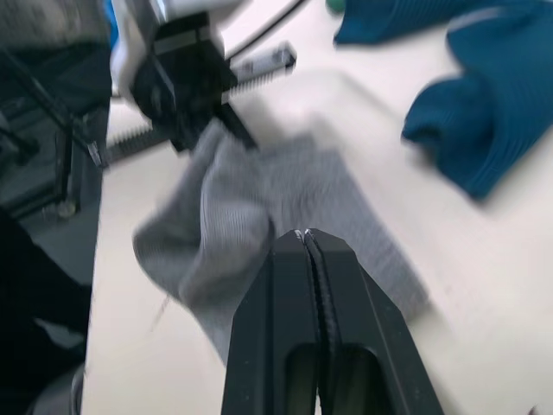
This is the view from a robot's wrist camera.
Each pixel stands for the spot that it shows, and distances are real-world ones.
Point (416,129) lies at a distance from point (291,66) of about 80 mm.
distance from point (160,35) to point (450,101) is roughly 155 mm
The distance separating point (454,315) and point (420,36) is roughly 250 mm.
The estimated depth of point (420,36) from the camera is 291 mm.
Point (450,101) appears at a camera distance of 185 mm.
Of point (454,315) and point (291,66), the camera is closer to point (454,315).
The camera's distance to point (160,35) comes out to 156 mm.
